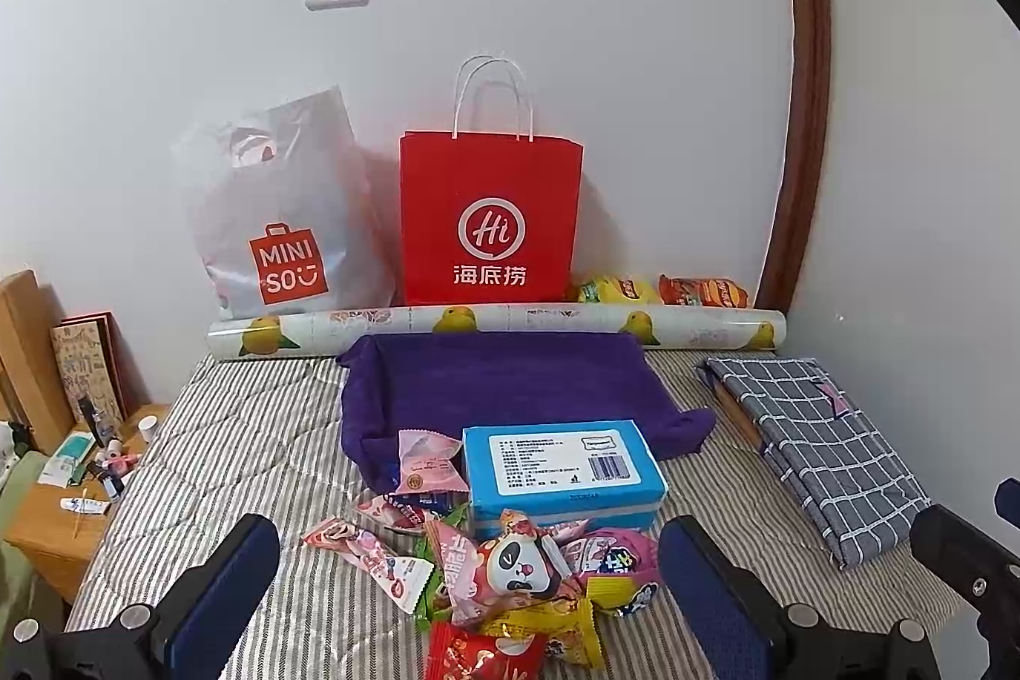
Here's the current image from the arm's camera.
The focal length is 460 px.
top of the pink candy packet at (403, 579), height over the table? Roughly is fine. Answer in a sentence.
Its top is 42 mm up.

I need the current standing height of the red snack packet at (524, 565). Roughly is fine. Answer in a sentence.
It stands 93 mm high.

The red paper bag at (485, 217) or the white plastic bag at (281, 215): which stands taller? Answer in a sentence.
The white plastic bag is taller.

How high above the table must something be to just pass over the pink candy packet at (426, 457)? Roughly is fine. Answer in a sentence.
Its top is 61 mm up.

